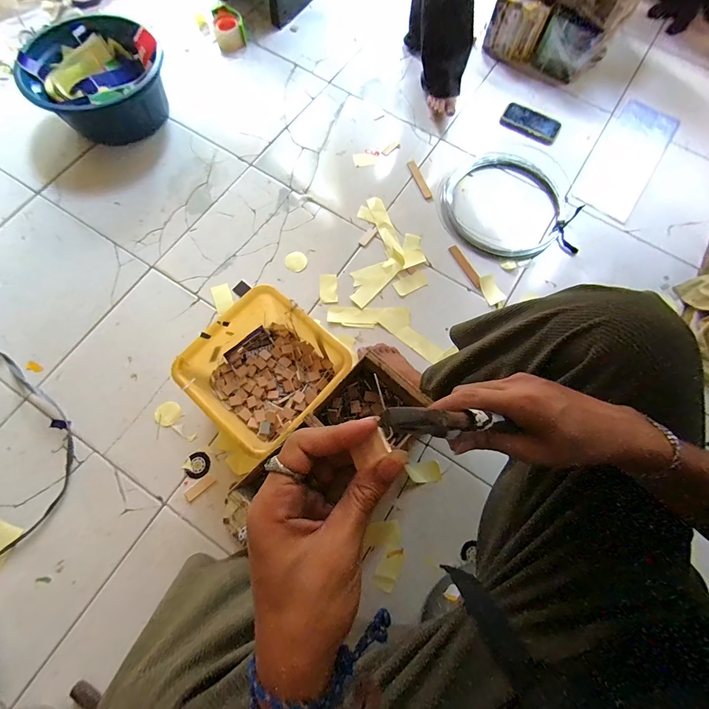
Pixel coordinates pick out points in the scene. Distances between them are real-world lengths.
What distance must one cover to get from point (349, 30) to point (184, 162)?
681mm

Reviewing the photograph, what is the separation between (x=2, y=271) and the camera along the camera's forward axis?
2.652 ft

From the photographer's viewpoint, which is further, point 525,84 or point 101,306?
point 525,84

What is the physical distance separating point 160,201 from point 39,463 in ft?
2.191

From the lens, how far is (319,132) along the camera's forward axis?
3.182ft

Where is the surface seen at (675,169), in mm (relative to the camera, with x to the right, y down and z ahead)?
(913, -526, 962)

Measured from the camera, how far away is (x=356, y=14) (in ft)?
3.505

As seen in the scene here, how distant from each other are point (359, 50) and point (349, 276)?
2.502ft

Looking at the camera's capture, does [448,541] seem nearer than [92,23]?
Yes

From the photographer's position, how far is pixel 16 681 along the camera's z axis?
587 mm

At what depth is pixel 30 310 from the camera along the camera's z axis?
791mm

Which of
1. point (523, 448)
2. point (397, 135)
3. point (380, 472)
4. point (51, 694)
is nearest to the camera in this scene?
point (380, 472)

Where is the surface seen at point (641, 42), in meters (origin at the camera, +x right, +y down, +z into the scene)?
(0.897, -0.976, 1.056)

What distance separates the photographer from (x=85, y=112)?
83.4 centimetres

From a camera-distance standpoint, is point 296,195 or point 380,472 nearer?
point 380,472

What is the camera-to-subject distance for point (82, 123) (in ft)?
2.790

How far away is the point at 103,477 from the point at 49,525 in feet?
0.417

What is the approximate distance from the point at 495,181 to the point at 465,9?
0.398 m

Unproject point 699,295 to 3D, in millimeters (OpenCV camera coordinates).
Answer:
(864, -148, 846)

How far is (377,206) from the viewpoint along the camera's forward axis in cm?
91.5

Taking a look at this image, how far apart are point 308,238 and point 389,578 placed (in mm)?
789

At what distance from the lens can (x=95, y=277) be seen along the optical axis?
2.695ft

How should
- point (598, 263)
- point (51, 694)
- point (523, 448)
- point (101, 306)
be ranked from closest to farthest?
point (523, 448) → point (51, 694) → point (101, 306) → point (598, 263)
